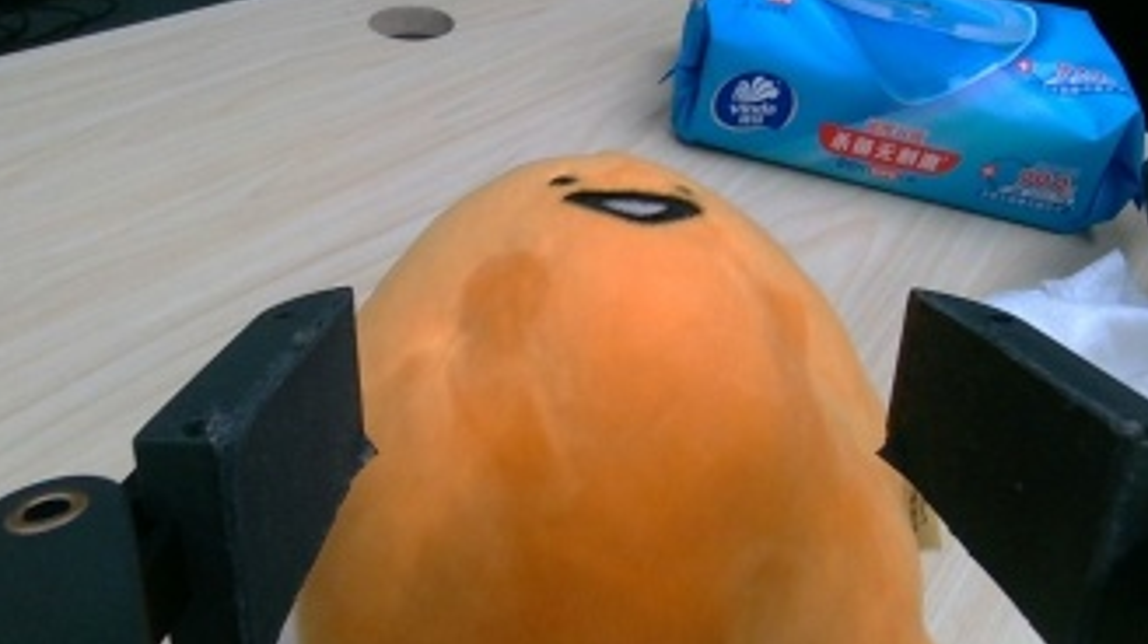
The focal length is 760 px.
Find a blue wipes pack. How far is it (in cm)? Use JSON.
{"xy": [866, 75], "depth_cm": 32.5}
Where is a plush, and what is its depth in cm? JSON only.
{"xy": [624, 537], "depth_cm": 9.5}
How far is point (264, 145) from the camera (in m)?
0.341
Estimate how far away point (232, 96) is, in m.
0.369
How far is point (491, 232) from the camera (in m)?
0.132
